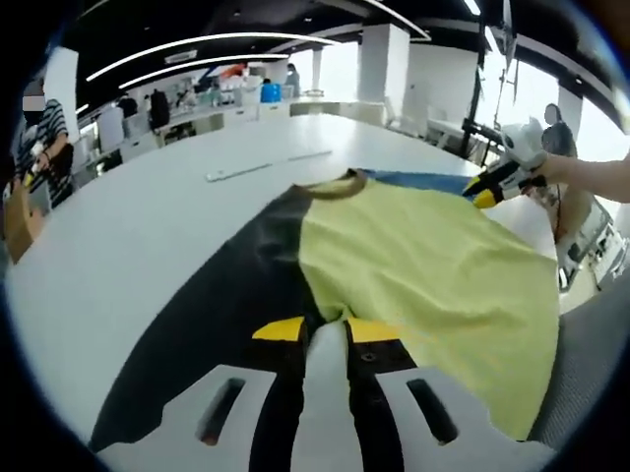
Would you say pixel (283,155) sits under 30 inches away from the camera?
yes
Would you say pixel (228,284) sits under 3 inches away from the camera?
no
Would you say pixel (327,261) sits under 4 inches away from the camera?
no
Would you say pixel (445,216) sits under 5 inches away from the camera?
no
Would you say pixel (230,75) sits under 300 inches away from the camera?
yes
Would you say pixel (393,89) sits under 300 inches away from the camera?
yes
